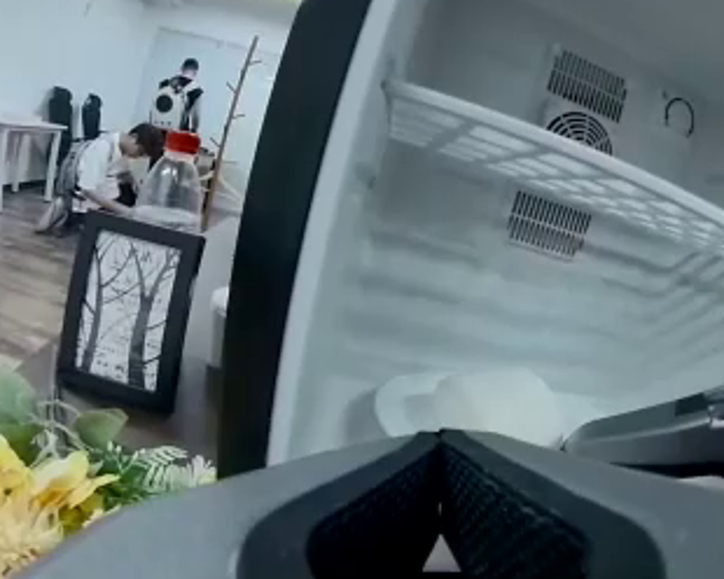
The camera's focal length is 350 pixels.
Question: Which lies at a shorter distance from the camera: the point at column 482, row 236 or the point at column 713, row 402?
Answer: The point at column 713, row 402 sits closer.

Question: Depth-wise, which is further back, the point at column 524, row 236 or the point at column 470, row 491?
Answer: The point at column 524, row 236 is further.

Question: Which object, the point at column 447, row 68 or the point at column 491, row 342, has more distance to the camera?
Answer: The point at column 491, row 342 is more distant.

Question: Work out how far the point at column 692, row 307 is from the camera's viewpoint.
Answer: Around 26.7 cm.

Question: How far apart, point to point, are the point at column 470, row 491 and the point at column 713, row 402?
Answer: Approximately 12.8 cm.

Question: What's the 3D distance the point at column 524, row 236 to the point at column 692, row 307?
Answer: About 20.5 cm.

